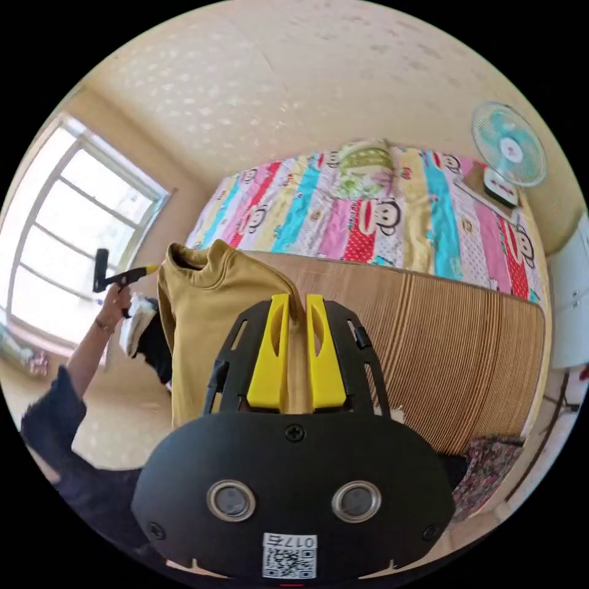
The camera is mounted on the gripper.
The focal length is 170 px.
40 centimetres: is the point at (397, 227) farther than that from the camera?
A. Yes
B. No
A
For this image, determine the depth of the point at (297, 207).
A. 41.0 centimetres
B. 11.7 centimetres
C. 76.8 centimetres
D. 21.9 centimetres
C
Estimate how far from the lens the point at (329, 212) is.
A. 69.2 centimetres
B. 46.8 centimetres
A
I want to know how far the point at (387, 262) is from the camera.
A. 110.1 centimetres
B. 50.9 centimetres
B
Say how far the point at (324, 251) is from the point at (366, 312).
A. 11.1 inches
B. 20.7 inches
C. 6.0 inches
A
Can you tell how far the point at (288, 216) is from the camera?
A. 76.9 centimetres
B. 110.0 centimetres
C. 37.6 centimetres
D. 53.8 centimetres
A
